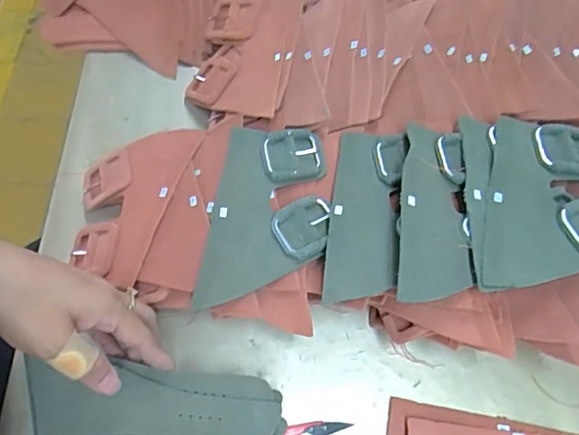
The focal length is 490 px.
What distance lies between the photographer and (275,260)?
354 mm

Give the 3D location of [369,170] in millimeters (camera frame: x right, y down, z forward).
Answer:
(61, -36, 379)

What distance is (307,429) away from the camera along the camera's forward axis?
36.9cm

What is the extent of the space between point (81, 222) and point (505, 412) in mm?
378

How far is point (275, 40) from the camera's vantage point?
45.0cm

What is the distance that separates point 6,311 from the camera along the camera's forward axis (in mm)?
275

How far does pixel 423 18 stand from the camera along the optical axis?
1.491 ft

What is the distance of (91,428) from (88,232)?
0.15 meters

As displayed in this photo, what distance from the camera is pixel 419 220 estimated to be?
1.116 ft

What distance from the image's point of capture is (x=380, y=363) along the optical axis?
0.39 metres

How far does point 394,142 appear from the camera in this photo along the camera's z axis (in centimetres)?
38.5

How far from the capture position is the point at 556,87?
0.43 meters

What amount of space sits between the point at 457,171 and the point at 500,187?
0.03 metres

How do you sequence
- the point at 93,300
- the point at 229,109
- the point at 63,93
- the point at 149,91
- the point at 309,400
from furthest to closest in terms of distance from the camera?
the point at 63,93 > the point at 149,91 > the point at 229,109 > the point at 309,400 > the point at 93,300

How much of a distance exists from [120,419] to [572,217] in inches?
13.64

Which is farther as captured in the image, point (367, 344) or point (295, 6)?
point (295, 6)

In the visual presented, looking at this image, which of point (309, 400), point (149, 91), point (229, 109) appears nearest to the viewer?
point (309, 400)

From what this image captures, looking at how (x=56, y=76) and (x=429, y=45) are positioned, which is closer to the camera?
(x=429, y=45)

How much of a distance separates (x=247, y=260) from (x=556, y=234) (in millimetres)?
213

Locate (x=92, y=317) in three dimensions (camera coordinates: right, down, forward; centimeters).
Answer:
(-12.3, 6.2, 30.2)

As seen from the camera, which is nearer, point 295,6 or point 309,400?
point 309,400

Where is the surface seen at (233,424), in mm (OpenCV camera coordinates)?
(-40, 145, 348)

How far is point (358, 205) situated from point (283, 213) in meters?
0.06
